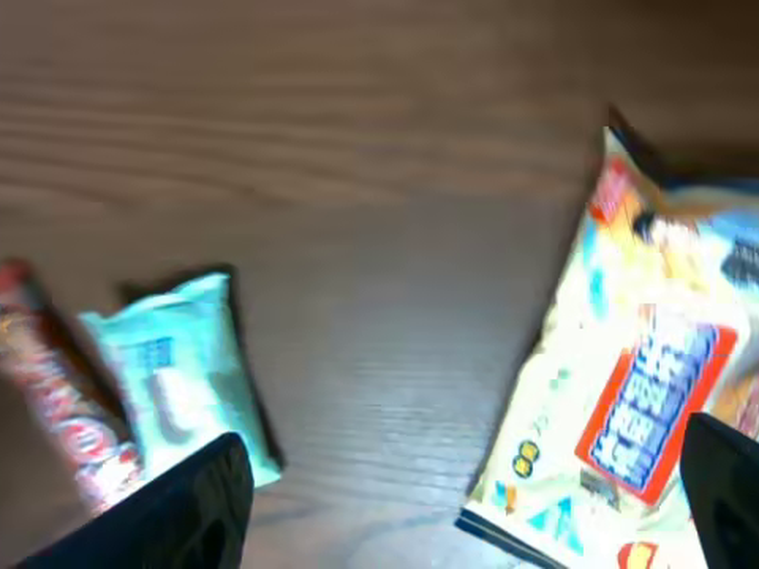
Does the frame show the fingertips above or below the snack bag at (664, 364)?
Below.
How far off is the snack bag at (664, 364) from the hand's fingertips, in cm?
About 16.3cm.
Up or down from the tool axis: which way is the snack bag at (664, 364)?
Down.
